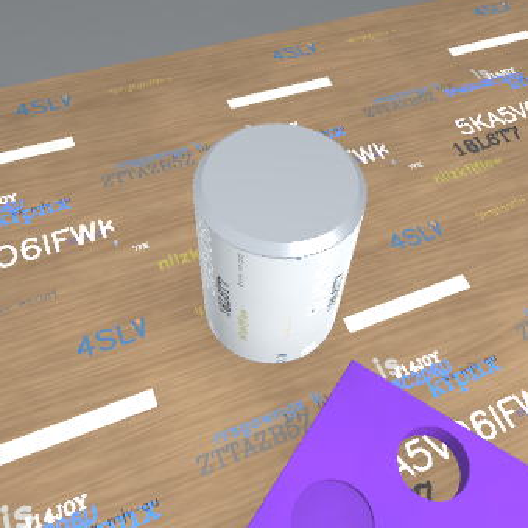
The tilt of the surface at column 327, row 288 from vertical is 0 degrees.
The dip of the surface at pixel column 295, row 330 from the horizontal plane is 90 degrees.
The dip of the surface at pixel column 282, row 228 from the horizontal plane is 0 degrees.
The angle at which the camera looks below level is 57 degrees.
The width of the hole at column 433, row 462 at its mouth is 35 millimeters.
